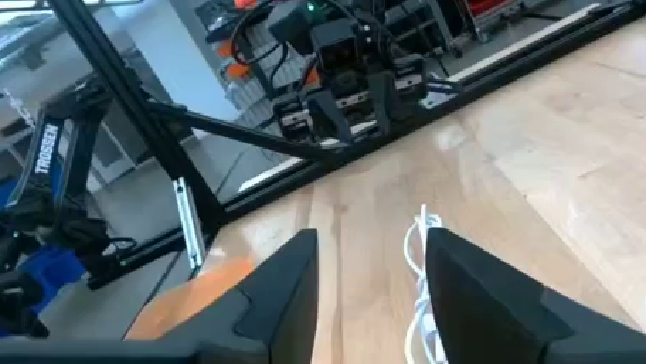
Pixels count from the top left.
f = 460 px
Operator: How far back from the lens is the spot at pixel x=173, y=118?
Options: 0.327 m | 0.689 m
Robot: 0.689 m
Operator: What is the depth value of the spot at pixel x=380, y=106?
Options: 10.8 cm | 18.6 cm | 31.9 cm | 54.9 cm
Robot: 54.9 cm
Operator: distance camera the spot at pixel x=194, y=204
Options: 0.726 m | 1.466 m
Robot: 0.726 m
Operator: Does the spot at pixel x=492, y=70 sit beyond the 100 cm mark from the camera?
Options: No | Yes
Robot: No
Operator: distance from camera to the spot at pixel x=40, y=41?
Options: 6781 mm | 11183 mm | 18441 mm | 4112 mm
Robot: 4112 mm
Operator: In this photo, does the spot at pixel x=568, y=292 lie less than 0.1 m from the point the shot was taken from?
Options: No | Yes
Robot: No
